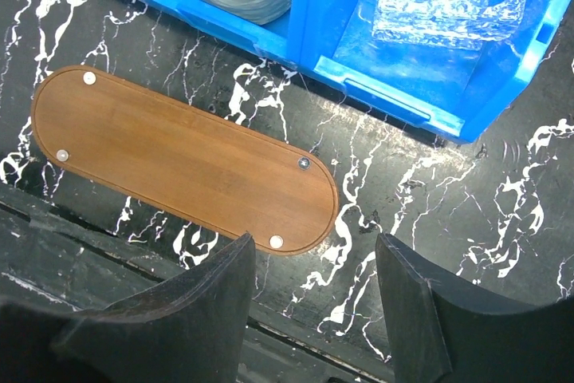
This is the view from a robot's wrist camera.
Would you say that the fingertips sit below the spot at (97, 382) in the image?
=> No.
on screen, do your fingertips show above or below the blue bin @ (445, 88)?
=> Below.
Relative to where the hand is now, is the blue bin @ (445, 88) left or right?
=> Right.
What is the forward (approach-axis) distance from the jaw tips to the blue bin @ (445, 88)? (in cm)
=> Roughly 19.9 cm.
